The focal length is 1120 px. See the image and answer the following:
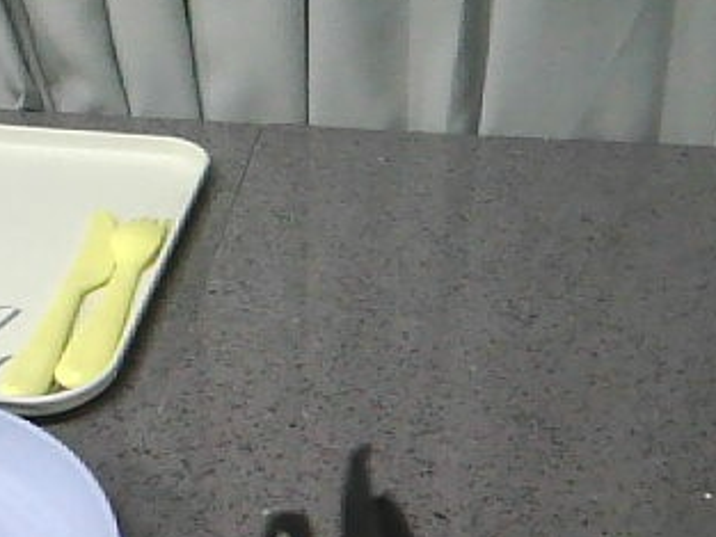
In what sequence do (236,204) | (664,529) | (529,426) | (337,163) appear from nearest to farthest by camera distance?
(664,529) < (529,426) < (236,204) < (337,163)

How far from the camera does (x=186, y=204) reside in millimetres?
612

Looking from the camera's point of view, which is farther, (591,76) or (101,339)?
(591,76)

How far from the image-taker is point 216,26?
0.711 meters

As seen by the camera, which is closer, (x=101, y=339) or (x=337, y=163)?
(x=101, y=339)

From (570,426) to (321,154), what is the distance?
28.4 cm

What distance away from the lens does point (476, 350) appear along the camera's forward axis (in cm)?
52.9

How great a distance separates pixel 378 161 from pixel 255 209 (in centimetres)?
9.9

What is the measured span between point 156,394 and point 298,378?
0.064 metres

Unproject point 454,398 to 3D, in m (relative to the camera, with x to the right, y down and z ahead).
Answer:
(0.042, 0.058, 0.498)

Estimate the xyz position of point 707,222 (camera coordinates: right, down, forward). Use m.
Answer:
(0.196, -0.026, 0.644)

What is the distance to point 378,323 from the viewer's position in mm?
545

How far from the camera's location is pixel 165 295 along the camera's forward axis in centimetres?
56.0

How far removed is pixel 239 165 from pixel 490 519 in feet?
1.068

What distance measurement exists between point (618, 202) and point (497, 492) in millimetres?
269

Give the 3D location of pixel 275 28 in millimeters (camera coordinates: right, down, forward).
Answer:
(-52, -151, 710)

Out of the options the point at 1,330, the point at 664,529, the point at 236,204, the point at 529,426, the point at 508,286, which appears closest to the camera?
the point at 664,529

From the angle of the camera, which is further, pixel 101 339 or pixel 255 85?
pixel 255 85

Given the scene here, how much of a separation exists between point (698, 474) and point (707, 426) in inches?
1.29

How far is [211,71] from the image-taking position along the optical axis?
72.8 centimetres

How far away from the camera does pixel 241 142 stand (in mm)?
717

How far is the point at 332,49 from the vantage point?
716 mm

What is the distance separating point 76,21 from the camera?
0.711 meters
